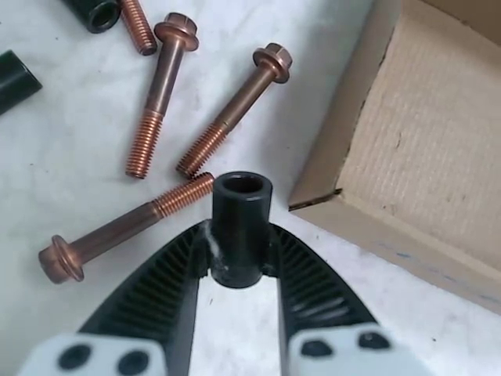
At full length, the black sleeve @ 241,227 measures close to 43 millimeters.
In reality, the black sleeve @ 241,227 is 22 millimeters wide.
The estimated distance from the black sleeve @ 241,227 to the cardboard box @ 423,150 is 145 millimeters.
In this photo, of the black sleeve @ 241,227 and the cardboard box @ 423,150, the one closer to the camera is the black sleeve.
